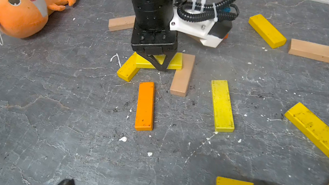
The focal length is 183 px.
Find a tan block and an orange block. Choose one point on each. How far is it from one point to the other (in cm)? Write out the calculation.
Tan block: at (183, 75), depth ≈ 35.3 cm
Orange block: at (144, 105), depth ≈ 32.6 cm
Offset across the image ≈ 8.8 cm
Depth offset = 35.3 - 32.6 = 2.7 cm
Straight-line distance = sqrt(offset across the image^2 + depth offset^2) = sqrt(8.8^2 + 2.7^2) = 9.2 cm
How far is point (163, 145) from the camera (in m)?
0.298
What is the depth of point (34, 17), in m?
0.443
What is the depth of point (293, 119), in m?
0.293
